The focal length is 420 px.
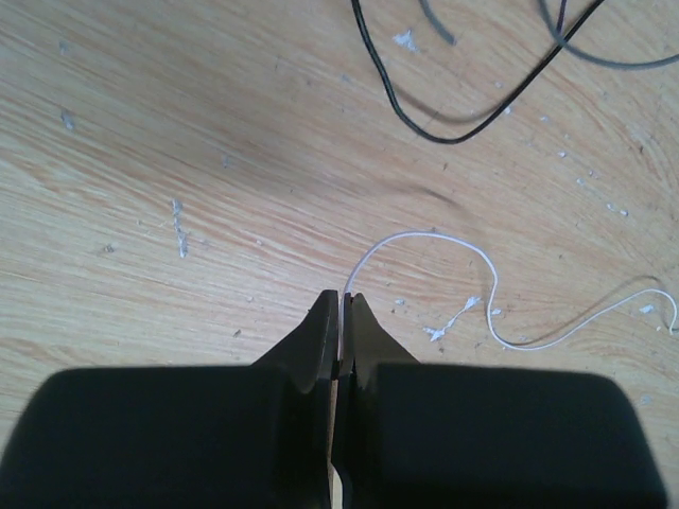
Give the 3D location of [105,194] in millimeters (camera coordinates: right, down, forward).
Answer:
(-90, -23, 161)

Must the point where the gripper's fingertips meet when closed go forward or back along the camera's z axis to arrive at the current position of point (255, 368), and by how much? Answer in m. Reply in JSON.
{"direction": "back", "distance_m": 0.114}

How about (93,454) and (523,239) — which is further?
(523,239)

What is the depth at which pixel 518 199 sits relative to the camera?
0.238 m

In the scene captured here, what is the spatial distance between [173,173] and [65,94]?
0.044 meters

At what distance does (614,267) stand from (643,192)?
0.180 ft

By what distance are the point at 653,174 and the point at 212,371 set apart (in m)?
0.328

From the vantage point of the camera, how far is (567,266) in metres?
0.275

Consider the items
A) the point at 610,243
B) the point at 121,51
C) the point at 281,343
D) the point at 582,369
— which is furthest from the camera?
the point at 582,369

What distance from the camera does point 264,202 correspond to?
18.5cm

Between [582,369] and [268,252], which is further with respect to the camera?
[582,369]

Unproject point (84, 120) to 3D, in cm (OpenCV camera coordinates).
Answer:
(-9.2, -4.8, 15.0)

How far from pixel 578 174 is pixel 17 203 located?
0.280 m

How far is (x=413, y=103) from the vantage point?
0.632 ft

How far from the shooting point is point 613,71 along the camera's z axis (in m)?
0.228

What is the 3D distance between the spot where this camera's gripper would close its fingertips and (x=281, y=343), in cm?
5.4

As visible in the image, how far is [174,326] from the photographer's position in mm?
191

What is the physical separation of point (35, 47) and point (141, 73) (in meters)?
0.032

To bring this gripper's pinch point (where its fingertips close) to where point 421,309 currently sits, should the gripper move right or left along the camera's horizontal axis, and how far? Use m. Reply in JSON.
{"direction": "right", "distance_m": 0.055}

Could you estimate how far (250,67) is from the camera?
0.163m

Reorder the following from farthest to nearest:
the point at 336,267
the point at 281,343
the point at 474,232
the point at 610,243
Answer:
the point at 610,243, the point at 474,232, the point at 336,267, the point at 281,343

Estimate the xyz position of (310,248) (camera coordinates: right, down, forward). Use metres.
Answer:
(-0.013, -0.002, 0.201)

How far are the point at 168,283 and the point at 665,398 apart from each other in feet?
1.543

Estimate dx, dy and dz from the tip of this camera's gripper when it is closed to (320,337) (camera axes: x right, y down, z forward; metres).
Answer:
(0.002, 0.002, -0.052)

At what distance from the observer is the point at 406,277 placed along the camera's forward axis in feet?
0.751

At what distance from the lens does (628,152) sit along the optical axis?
256 millimetres

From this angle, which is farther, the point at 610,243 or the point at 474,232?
the point at 610,243
